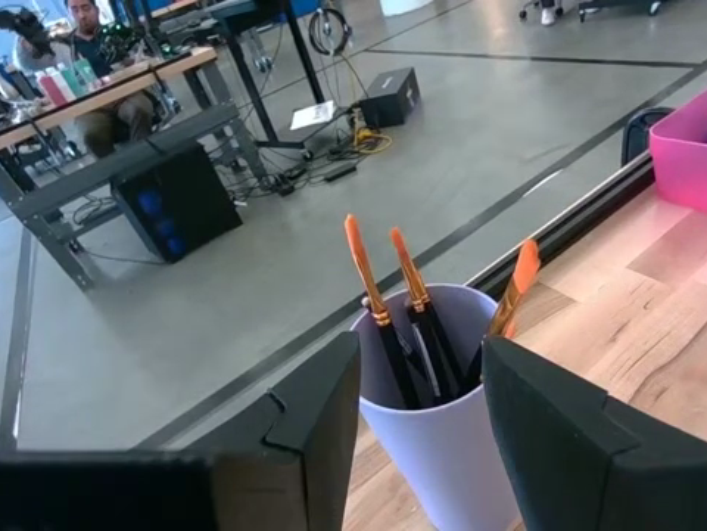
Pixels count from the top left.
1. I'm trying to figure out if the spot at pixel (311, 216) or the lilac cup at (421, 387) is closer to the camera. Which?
The lilac cup at (421, 387).
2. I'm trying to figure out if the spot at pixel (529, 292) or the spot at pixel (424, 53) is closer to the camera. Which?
The spot at pixel (529, 292).
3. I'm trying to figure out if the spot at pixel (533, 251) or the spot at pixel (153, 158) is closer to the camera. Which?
The spot at pixel (533, 251).
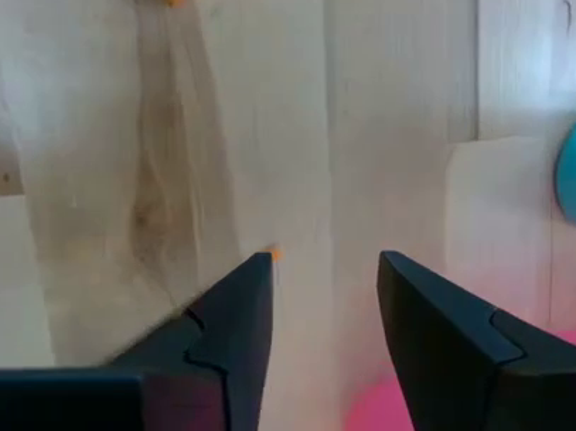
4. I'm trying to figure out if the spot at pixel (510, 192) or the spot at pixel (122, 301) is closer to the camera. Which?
The spot at pixel (122, 301).
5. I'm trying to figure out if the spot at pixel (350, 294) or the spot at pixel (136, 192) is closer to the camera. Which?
The spot at pixel (136, 192).
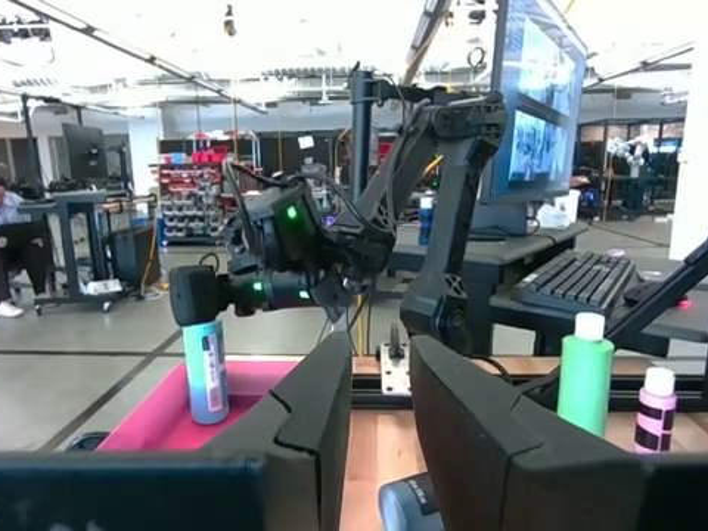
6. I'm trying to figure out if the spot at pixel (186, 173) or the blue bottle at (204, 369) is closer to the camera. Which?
The blue bottle at (204, 369).
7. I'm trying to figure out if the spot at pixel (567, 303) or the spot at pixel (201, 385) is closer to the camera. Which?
The spot at pixel (201, 385).
